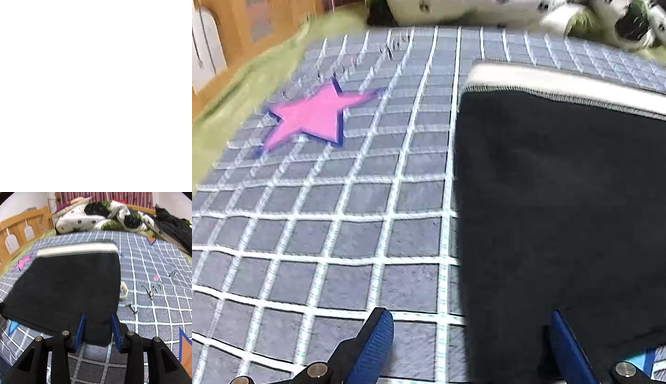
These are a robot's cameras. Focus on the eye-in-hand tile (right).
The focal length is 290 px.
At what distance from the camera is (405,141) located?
10.88 inches

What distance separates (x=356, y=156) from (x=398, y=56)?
0.908 ft

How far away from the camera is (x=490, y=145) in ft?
0.706

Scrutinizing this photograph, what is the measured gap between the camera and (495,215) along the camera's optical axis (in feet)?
0.546

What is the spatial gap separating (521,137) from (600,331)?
0.505ft

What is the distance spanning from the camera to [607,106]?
23.3 centimetres

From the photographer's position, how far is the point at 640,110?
0.227 m

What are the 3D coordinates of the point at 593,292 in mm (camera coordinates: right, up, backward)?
(83, -50, -122)

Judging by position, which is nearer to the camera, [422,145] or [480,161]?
[480,161]

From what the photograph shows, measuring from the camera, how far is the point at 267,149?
0.298 metres

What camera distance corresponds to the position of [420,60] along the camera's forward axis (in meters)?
0.433

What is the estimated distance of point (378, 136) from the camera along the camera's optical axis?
11.30 inches

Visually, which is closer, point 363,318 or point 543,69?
point 363,318

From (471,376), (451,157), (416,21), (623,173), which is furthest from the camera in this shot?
(416,21)

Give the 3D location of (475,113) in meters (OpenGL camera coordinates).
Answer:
(0.039, 0.071, -0.247)

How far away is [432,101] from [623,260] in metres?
0.266

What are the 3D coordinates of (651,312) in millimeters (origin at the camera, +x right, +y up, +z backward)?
(118, -61, -109)

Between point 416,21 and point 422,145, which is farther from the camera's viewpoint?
point 416,21

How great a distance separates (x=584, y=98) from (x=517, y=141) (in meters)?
0.101

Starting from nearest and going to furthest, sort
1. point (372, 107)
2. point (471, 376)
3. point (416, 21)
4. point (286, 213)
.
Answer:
point (471, 376) → point (286, 213) → point (372, 107) → point (416, 21)

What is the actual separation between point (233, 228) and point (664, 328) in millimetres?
324

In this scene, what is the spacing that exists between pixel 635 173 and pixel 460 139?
14.6 cm

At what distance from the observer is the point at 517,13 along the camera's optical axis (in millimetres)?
508
